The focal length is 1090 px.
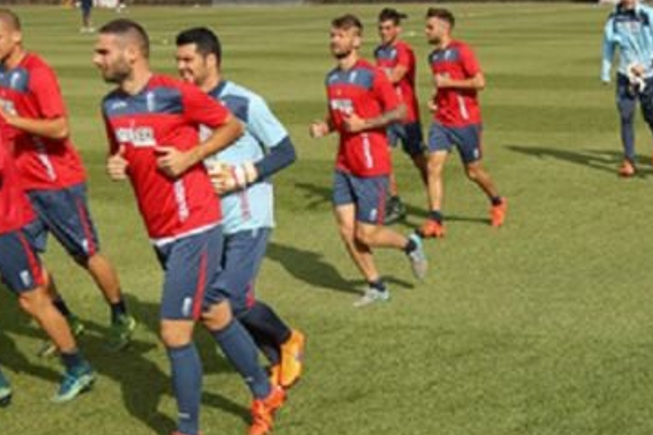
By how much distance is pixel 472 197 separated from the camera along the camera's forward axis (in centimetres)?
1205

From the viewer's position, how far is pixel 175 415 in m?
6.56

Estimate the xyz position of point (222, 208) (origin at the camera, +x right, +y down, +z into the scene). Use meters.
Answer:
(-0.58, -0.05, 6.21)

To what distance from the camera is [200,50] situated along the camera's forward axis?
6215 millimetres

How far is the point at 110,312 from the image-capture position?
8.57 meters

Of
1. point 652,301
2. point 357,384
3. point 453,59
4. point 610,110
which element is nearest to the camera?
point 357,384

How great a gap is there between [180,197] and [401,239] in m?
2.90

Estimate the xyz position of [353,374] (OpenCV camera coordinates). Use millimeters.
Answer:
(178, 983, 6964)

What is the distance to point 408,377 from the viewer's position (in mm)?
6835

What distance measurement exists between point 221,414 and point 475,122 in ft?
16.3

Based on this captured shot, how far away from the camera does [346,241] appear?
8.37 metres

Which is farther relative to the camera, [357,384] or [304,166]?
[304,166]

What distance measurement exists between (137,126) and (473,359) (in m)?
2.77

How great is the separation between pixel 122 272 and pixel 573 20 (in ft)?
108

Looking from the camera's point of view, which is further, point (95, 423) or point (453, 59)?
point (453, 59)

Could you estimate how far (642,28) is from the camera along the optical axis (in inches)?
500

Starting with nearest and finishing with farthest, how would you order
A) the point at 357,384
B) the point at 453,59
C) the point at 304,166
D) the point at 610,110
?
the point at 357,384 < the point at 453,59 < the point at 304,166 < the point at 610,110

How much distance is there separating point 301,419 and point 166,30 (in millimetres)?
35892

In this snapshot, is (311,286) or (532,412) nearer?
(532,412)

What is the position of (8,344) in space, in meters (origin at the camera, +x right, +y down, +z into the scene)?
(-2.24, 0.89, 8.00)

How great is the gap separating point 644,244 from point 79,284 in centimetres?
495

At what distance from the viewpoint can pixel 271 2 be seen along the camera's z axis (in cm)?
5920

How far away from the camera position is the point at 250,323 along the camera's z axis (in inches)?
260
